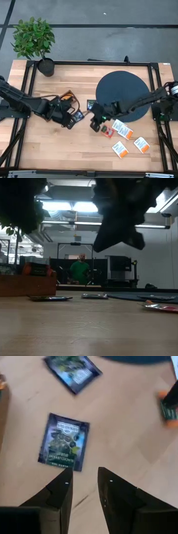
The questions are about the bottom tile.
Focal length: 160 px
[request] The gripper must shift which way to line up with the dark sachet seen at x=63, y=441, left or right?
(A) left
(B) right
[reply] (A) left
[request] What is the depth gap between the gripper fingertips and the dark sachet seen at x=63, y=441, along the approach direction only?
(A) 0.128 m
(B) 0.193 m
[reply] (A) 0.128 m
